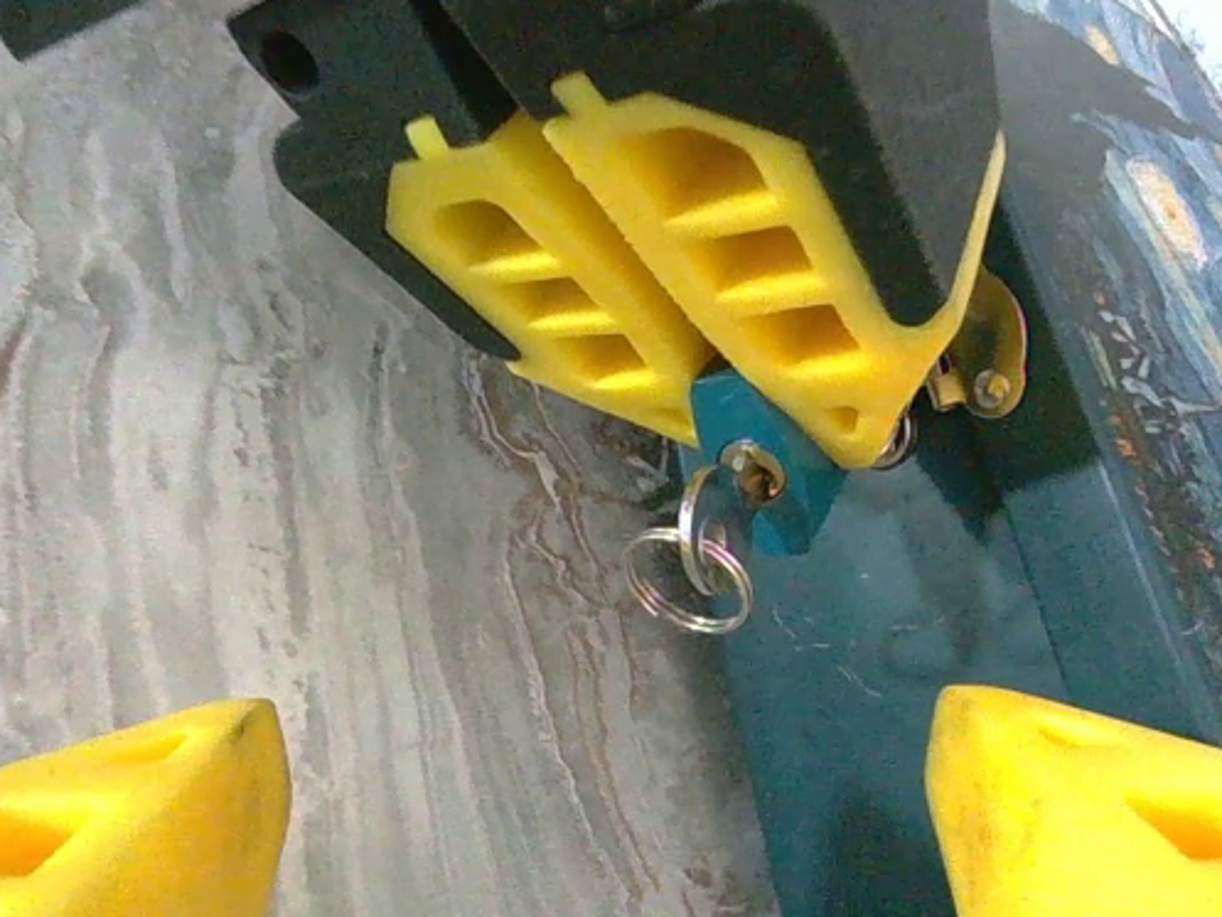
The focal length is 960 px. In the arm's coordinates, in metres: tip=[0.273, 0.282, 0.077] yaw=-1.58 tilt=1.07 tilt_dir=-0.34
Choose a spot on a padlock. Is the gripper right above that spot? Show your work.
Padlock: pixel (756, 485)
Going straight down, the gripper lands at: (393, 809)
Offset right in the image ≈ 0.021 m
Offset up in the image ≈ 0.031 m
Image right, in the arm's axes = (cos(yaw), sin(yaw)) = (cos(-1.58), sin(-1.58)) = (-0.009, -1.000)
Image up, in the arm's axes = (-sin(yaw), cos(yaw)) = (1.000, -0.009)
Move = offset right · image right + offset up · image up = 0.021 · (-0.009, -1.000) + 0.031 · (1.000, -0.009) = (0.031, -0.021) m
New position = tip + move = (0.273, 0.282) + (0.031, -0.021) = (0.304, 0.261) m
Length of the move = √(0.031² + (-0.021)²) = 0.037 m
Lined up (within 0.02 m)? 0.037 ≥ 0.02, so no
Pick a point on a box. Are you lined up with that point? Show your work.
Box: pixel (1186, 352)
Going straight down, the gripper lands at: (393, 809)
Offset right in the image ≈ 0.093 m
Offset up in the image ≈ 0.061 m
Image right, in the arm's axes = (cos(yaw), sin(yaw)) = (cos(-1.58), sin(-1.58)) = (-0.009, -1.000)
Image up, in the arm's axes = (-sin(yaw), cos(yaw)) = (1.000, -0.009)
Move = offset right · image right + offset up · image up = 0.093 · (-0.009, -1.000) + 0.061 · (1.000, -0.009) = (0.060, -0.094) m
New position = tip + move = (0.273, 0.282) + (0.060, -0.094) = (0.333, 0.188) m
Length of the move = √(0.060² + (-0.094)²) = 0.112 m
Lined up (within 0.02 m)? 0.112 ≥ 0.02, so no
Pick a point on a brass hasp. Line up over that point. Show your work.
Brass hasp: pixel (994, 347)
Going straight down, the gripper lands at: (393, 809)
Offset right in the image ≈ 0.050 m
Offset up in the image ≈ 0.050 m
Image right, in the arm's axes = (cos(yaw), sin(yaw)) = (cos(-1.58), sin(-1.58)) = (-0.009, -1.000)
Image up, in the arm's axes = (-sin(yaw), cos(yaw)) = (1.000, -0.009)
Move = offset right · image right + offset up · image up = 0.050 · (-0.009, -1.000) + 0.050 · (1.000, -0.009) = (0.050, -0.050) m
New position = tip + move = (0.273, 0.282) + (0.050, -0.050) = (0.323, 0.232) m
Length of the move = √(0.050² + (-0.050)²) = 0.071 m
Already lined up (within 0.02 m)? 0.071 ≥ 0.02, so no
